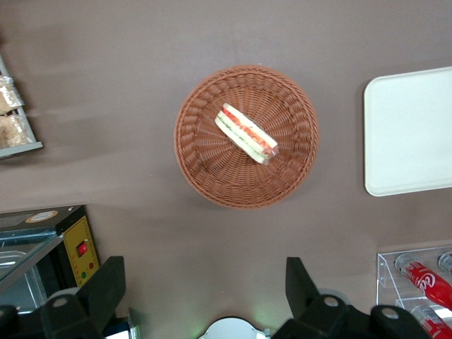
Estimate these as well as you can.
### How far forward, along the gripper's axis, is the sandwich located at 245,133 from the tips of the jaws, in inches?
14.3 in from the fingertips.

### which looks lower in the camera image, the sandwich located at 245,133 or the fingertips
In the camera image, the fingertips appear lower than the sandwich located at 245,133.

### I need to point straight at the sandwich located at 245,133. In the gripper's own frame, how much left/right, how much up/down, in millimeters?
Go 47 mm to the right and 67 mm up.

